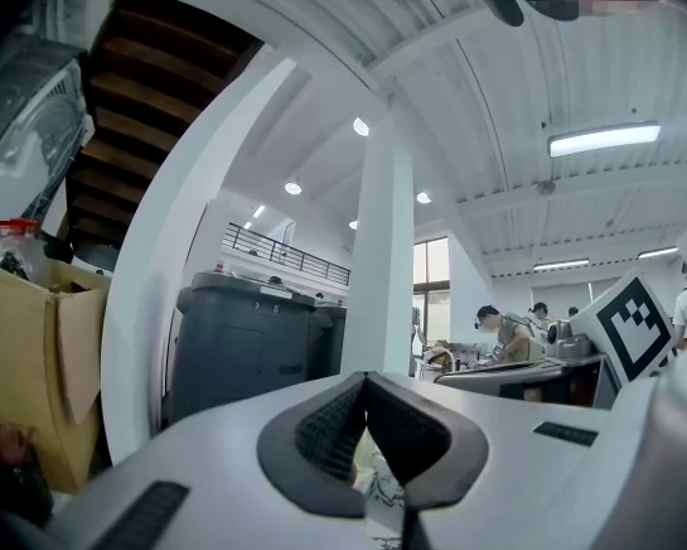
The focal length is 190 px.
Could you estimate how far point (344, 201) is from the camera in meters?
5.890

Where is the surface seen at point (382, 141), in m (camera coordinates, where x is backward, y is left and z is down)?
(-1.042, -0.230, -0.840)

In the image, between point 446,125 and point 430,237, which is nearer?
point 446,125

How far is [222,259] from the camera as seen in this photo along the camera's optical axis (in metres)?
4.682

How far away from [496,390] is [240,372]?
734 mm

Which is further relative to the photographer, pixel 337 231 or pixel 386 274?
pixel 337 231

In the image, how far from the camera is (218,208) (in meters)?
1.656

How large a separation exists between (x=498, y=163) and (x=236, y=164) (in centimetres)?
564.8

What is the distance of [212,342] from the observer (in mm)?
557

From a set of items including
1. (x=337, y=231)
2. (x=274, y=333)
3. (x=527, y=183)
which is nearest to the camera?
(x=274, y=333)

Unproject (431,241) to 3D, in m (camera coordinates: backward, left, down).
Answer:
(-6.209, -3.081, -1.195)

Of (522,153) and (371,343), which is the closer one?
(371,343)

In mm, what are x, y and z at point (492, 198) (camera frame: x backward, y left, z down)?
(-1825, -1779, -947)

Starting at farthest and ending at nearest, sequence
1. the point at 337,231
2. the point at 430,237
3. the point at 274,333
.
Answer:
1. the point at 337,231
2. the point at 430,237
3. the point at 274,333

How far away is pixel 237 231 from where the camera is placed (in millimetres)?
5220

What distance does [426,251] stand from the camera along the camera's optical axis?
20.568 feet

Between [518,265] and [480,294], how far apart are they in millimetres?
1353

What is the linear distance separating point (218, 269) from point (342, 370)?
671 mm

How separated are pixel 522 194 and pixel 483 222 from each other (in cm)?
90.4

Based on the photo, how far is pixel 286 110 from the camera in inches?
124.60

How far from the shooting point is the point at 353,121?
3.278 m

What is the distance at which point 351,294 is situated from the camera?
895 millimetres

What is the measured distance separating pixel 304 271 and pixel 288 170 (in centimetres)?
315.9
